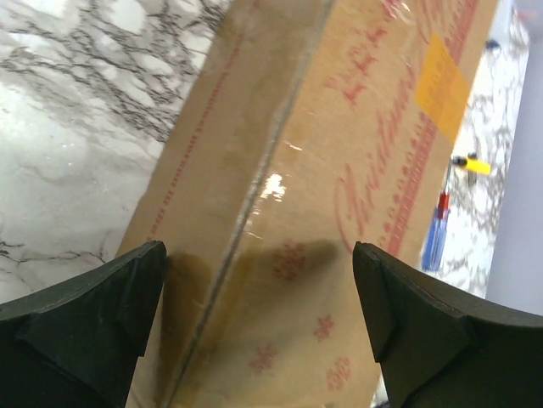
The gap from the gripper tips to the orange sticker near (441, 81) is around 14.7 centimetres.
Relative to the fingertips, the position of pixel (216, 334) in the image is lower.
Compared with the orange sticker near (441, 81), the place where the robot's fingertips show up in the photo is lower.
